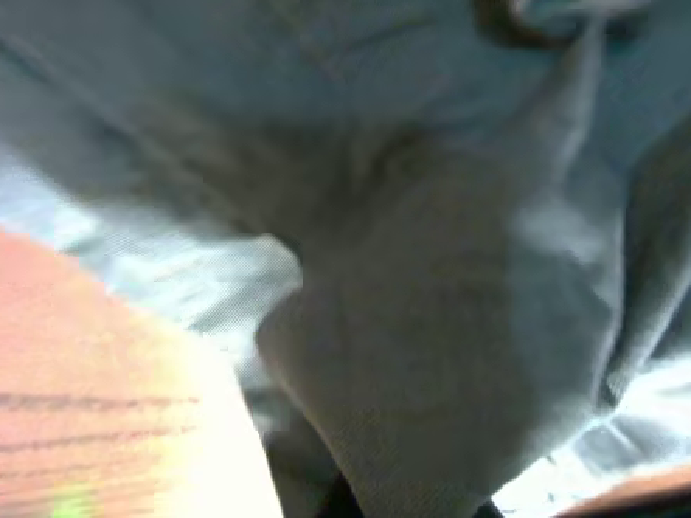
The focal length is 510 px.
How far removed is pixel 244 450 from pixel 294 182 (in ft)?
0.302

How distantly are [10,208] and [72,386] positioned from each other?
2.02 inches

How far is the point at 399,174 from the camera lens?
0.376ft

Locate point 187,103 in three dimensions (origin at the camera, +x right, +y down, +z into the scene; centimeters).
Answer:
(-3.1, -3.1, 10.3)

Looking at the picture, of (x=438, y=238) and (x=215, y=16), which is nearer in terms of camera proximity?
(x=215, y=16)

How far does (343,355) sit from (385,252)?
0.025 meters

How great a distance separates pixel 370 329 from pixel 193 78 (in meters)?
0.061

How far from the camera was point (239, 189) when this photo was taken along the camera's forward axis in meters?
0.115

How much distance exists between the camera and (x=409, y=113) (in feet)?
0.356

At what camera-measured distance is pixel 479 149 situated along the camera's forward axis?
4.41 inches

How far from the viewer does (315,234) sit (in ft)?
0.396

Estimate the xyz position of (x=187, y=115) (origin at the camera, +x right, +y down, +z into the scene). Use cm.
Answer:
(-3.1, -2.9, 10.5)

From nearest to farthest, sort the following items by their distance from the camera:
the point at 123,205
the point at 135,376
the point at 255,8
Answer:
the point at 255,8 → the point at 123,205 → the point at 135,376

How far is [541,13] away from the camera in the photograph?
94 mm

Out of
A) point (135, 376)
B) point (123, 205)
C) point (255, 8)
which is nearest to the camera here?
point (255, 8)

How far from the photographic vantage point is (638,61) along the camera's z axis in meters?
0.107

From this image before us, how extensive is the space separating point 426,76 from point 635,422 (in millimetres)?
162

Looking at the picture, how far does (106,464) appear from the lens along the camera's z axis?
0.160 metres

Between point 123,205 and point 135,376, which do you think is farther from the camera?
point 135,376

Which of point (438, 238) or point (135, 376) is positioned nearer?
point (438, 238)

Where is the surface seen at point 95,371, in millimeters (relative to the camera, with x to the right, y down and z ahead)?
(-62, 28, 134)

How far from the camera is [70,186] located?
11.0 centimetres

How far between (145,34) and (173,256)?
1.86 inches
